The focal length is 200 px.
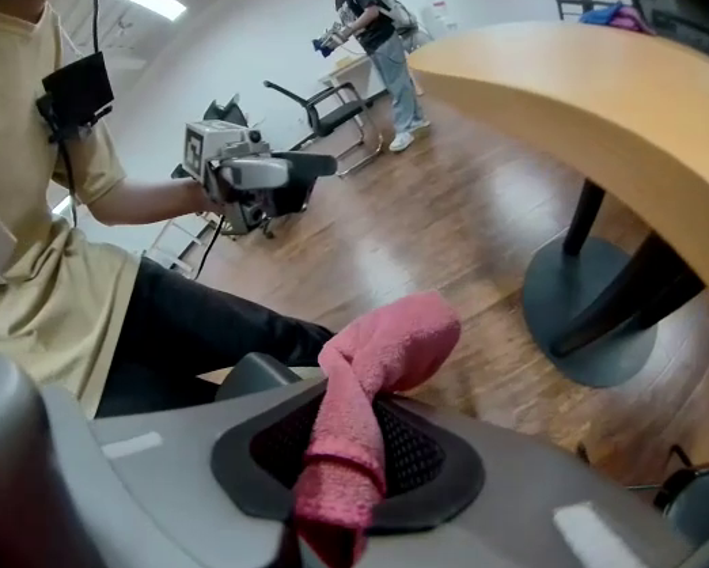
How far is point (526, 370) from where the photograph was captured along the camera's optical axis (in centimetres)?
51.2

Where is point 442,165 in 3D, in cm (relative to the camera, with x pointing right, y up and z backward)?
(56.6, 76.3, -115.2)

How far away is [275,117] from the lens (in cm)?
256.8

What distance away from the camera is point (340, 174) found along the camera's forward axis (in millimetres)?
1703

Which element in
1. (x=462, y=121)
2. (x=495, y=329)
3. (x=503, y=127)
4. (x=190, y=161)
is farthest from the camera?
(x=462, y=121)

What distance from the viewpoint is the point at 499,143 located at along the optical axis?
1.01 meters

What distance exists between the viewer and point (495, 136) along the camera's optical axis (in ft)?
3.45

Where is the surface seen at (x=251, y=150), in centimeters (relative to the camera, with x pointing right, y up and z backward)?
(-14.2, 18.6, -23.5)

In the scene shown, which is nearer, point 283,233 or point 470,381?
point 470,381

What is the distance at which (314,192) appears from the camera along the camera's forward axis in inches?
71.37

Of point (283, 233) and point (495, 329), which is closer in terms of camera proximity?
point (495, 329)

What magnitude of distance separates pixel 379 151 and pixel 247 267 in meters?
1.58

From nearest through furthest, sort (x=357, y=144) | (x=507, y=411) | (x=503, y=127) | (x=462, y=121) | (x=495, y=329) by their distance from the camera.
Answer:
(x=507, y=411)
(x=495, y=329)
(x=503, y=127)
(x=462, y=121)
(x=357, y=144)

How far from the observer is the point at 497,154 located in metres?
0.97

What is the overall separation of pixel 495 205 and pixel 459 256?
1.108 ft

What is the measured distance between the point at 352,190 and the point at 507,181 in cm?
104.6

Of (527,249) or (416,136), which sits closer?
(527,249)

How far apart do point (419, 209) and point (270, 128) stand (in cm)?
314.5

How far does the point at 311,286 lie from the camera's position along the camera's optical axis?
119.6 centimetres

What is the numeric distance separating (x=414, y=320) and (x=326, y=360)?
0.05 m

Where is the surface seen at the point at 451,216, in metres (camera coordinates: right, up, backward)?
(0.482, 0.332, -0.936)

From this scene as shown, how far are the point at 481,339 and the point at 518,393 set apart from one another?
0.21 meters

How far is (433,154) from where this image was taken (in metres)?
1.25
